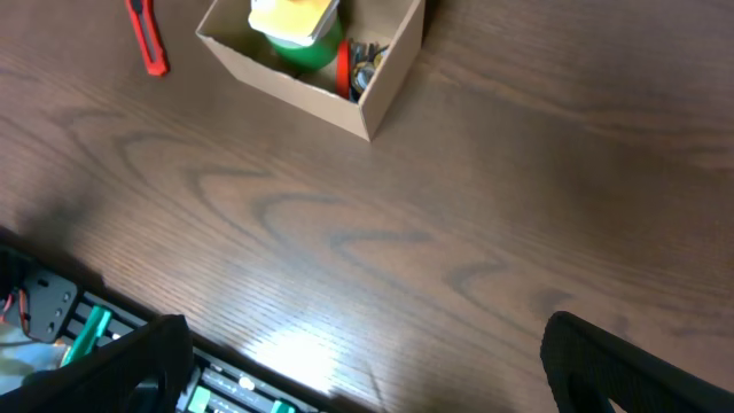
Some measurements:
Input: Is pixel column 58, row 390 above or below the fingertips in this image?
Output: Below
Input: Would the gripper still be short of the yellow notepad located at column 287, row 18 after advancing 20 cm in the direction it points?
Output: Yes
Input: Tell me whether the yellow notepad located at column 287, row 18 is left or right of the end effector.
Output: Left
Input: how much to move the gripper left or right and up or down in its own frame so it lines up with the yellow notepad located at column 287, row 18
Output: Left by 7.6 cm, up by 8.6 cm
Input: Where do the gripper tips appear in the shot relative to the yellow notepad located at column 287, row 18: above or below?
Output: Below
